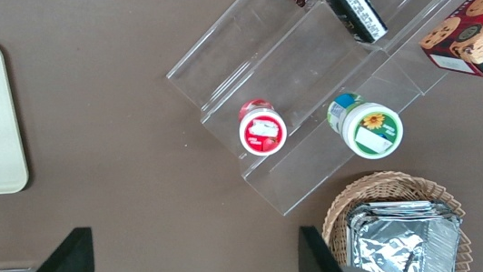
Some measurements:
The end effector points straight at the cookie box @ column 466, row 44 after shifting 24.2 cm to the right and 9.1 cm up.
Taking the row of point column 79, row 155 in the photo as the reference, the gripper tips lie below it.
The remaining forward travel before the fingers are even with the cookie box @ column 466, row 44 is 18.7 cm.
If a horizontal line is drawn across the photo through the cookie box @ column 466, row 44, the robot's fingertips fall below it.
